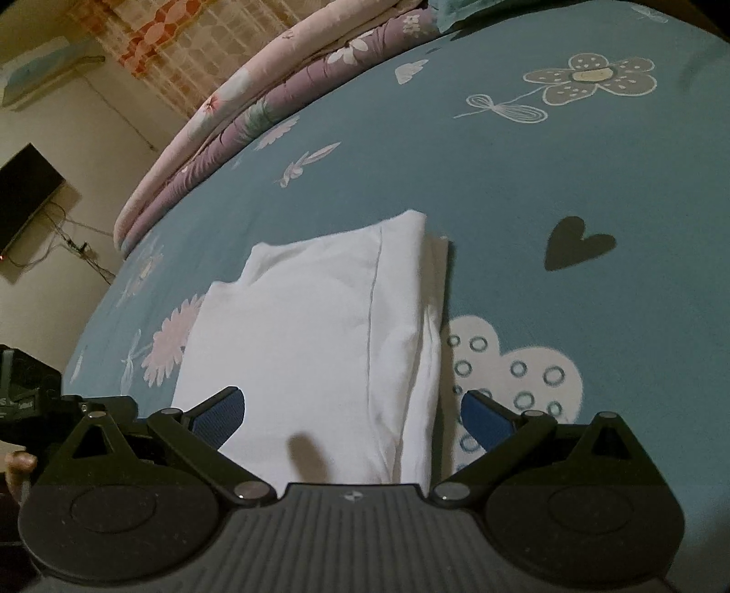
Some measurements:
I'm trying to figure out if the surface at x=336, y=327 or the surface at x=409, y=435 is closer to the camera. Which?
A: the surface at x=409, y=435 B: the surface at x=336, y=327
A

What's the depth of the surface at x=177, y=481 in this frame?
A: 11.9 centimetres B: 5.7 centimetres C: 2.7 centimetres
B

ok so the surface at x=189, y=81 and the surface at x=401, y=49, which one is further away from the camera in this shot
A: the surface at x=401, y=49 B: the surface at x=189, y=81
B

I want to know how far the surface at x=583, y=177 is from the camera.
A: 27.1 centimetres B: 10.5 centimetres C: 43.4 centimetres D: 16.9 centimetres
D

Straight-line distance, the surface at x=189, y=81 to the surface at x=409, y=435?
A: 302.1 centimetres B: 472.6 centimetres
A

